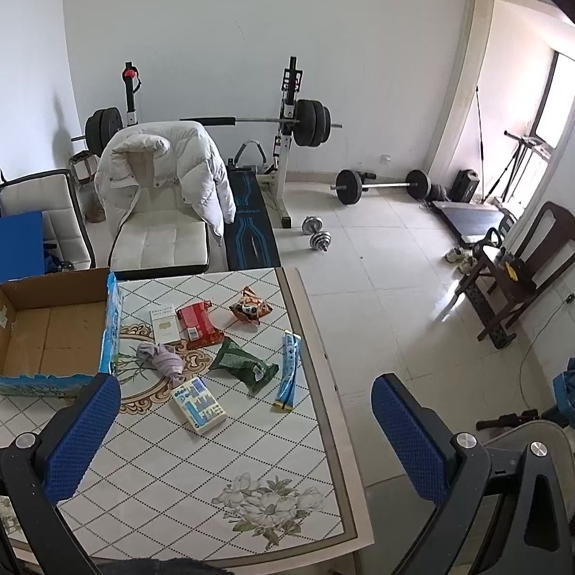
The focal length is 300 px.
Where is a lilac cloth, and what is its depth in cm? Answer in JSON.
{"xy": [162, 357], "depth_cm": 56.1}
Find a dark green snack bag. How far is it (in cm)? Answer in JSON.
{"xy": [243, 366], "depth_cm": 56.7}
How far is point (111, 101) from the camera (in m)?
1.67
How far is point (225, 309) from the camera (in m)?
0.69
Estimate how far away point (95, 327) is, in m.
0.63
